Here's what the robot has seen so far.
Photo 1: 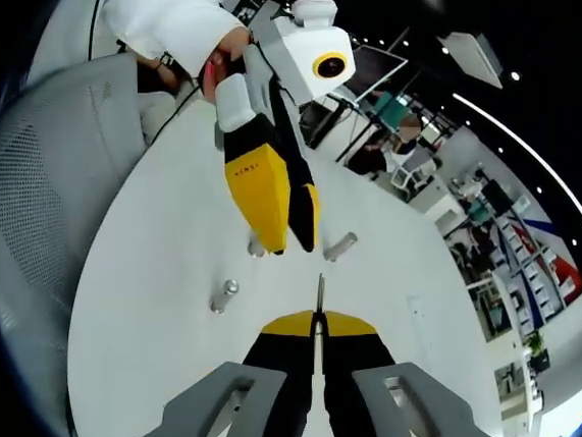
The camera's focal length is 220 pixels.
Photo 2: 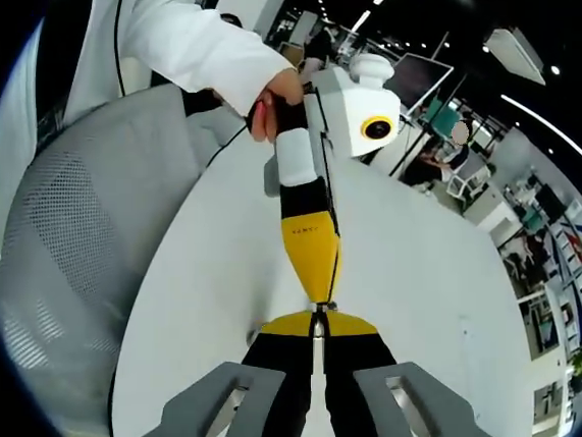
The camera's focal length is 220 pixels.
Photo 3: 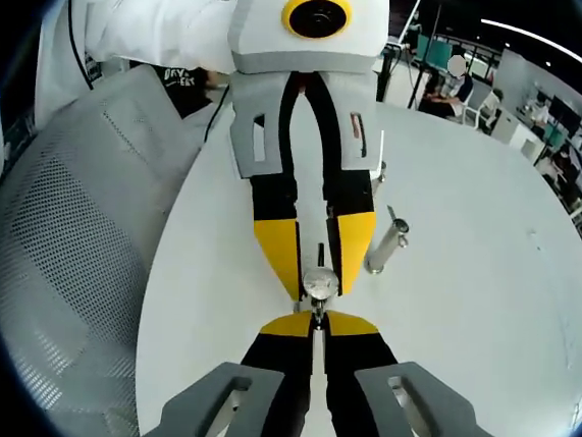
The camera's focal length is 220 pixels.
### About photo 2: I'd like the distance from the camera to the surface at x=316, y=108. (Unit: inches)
5.4 in

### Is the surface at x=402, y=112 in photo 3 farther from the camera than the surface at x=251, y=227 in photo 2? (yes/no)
yes

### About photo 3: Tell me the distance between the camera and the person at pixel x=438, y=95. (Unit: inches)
60.4 in

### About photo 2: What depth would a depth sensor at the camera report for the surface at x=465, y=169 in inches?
71.8 in

